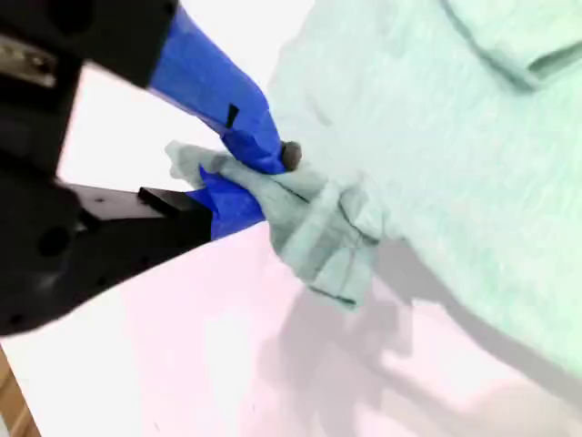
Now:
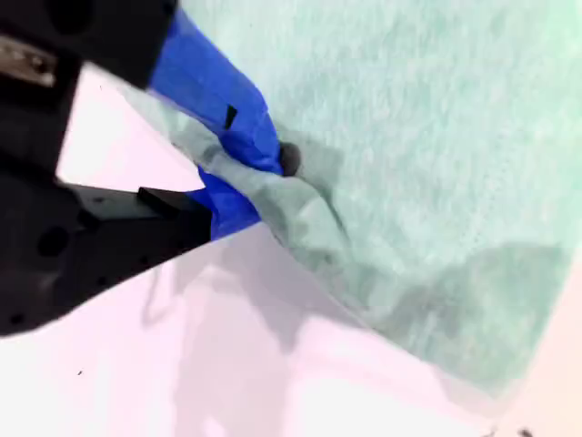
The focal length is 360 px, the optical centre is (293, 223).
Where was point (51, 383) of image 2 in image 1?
out of view
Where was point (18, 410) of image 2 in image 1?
out of view
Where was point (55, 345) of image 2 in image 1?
out of view
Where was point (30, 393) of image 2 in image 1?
out of view
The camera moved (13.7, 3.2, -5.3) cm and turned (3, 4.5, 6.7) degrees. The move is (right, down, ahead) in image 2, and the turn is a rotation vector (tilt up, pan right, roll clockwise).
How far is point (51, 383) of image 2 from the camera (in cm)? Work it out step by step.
In image 1: out of view, so can't triangulate
Depth by eye ≈ 19.1 cm
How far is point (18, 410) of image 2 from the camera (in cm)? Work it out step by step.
In image 1: out of view, so can't triangulate
Depth by eye ≈ 20.4 cm
